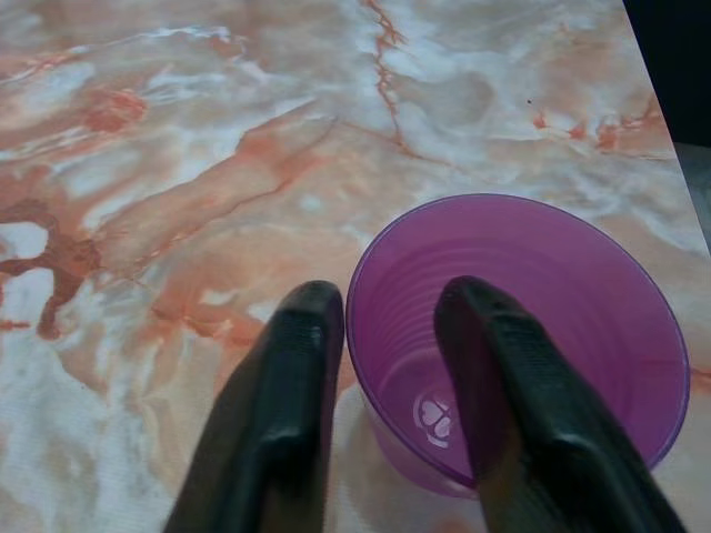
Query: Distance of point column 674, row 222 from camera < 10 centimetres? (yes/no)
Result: no
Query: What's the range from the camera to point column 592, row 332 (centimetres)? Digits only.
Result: 12.5
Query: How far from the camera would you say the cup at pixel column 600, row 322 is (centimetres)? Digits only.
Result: 12.2
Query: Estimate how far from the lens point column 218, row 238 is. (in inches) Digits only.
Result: 8.6
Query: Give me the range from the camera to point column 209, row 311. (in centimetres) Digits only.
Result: 19.5
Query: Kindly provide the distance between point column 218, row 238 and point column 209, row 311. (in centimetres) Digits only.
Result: 4.1
